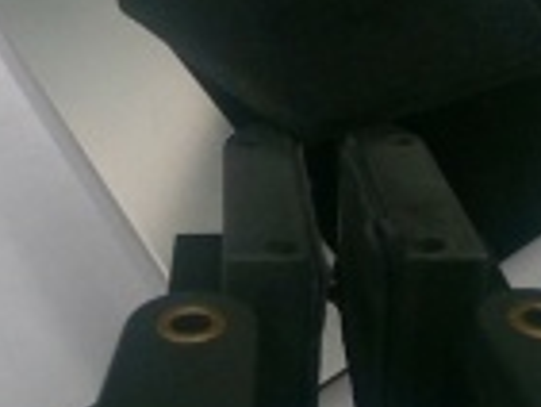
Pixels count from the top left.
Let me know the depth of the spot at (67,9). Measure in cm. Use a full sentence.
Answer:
The depth at the spot at (67,9) is 19.6 cm.
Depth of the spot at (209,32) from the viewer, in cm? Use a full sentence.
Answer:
The estimated depth of the spot at (209,32) from the camera is 18.9 cm.
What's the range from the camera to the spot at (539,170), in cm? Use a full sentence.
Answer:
From where the picture was taken, the spot at (539,170) is about 17.6 cm away.
